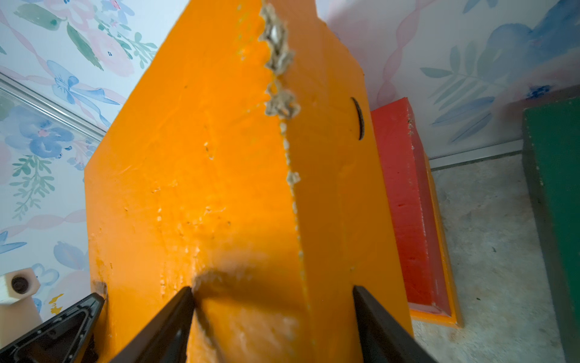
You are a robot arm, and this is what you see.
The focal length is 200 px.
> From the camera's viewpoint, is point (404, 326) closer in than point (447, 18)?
Yes.
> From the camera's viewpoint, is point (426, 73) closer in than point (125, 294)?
No.
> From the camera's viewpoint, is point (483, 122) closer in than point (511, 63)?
No.
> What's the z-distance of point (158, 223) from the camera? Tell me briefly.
The camera is 12.4 cm from point (158, 223).
